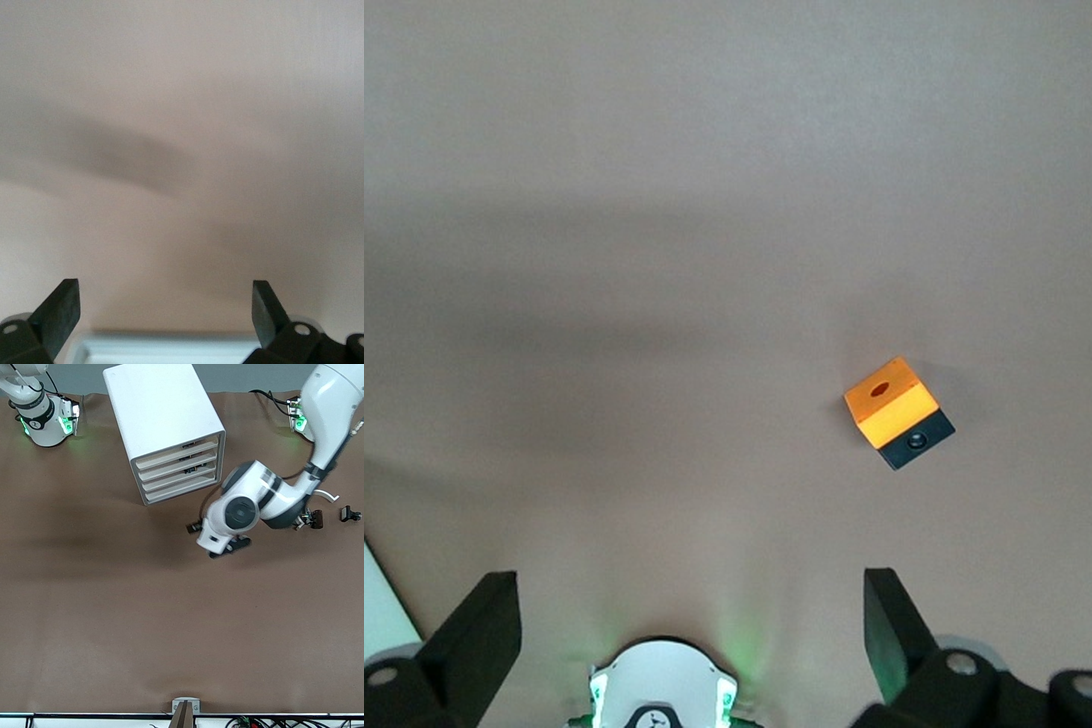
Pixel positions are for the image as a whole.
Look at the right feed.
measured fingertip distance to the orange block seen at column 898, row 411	417 mm.
